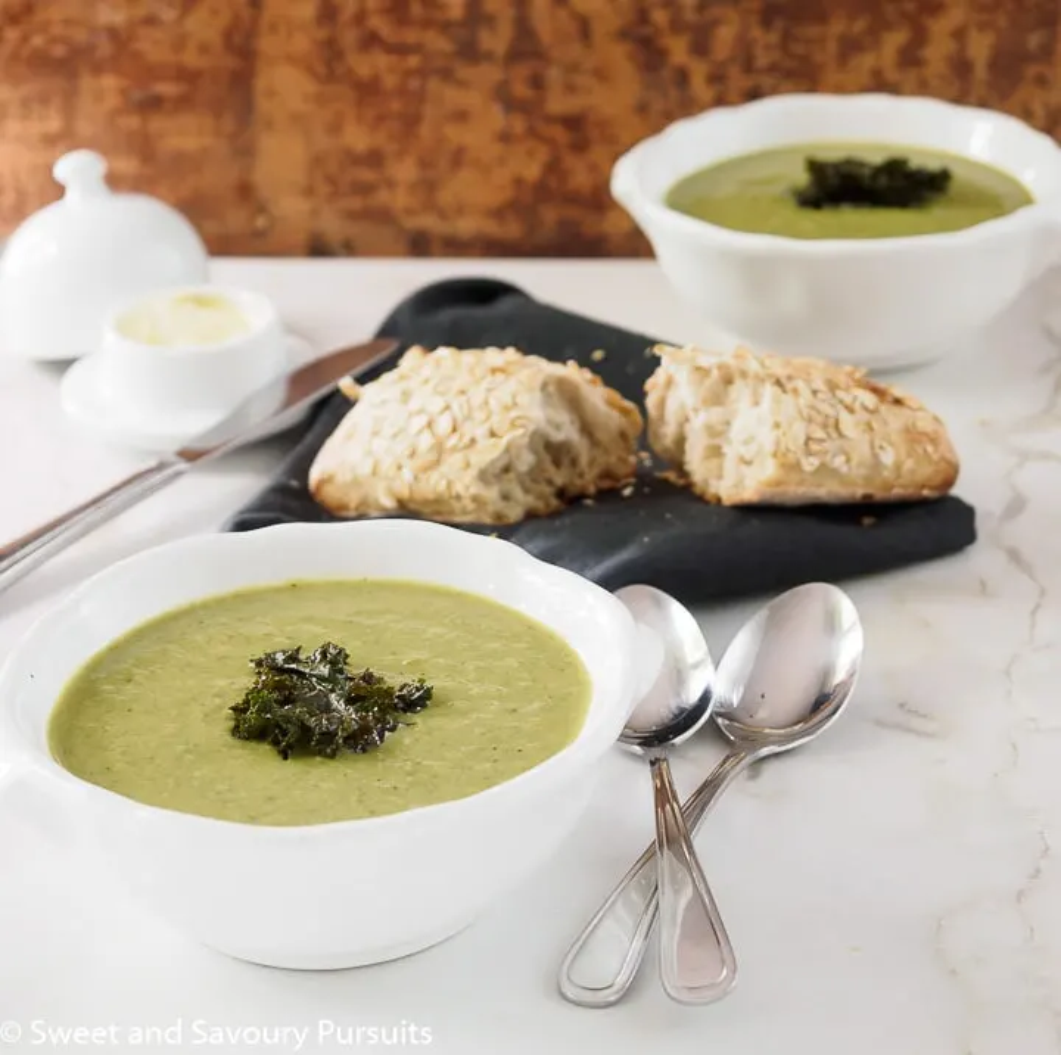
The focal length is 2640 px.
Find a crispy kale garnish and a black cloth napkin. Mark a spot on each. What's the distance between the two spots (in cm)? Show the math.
Crispy kale garnish: pixel (321, 703), depth ≈ 56.3 cm
Black cloth napkin: pixel (653, 503), depth ≈ 71.9 cm
Gap in the image plane ≈ 9.0 cm
Depth gap = 71.9 − 56.3 = 15.6 cm
Straight-line distance = √(gap in the image plane² + depth gap²) = √(9.0² + 15.6²) = 18.0 cm
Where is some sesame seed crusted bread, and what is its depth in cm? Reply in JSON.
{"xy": [475, 438], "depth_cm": 71.6}
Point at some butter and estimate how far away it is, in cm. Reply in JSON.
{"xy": [183, 320], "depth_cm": 80.7}
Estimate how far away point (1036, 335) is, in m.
0.882
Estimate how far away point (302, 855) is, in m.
0.524
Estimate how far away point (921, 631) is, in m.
0.683
